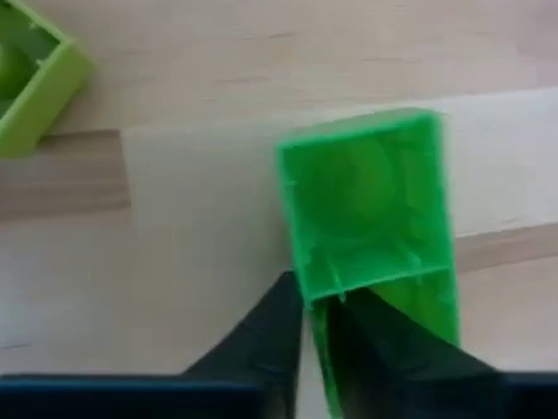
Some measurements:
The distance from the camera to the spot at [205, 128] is 11.6 cm.
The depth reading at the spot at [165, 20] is 11.1 cm.
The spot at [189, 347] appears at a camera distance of 12.1 cm.
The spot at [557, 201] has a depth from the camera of 13.4 cm.
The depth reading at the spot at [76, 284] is 11.4 cm.
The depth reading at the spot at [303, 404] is 12.8 cm.
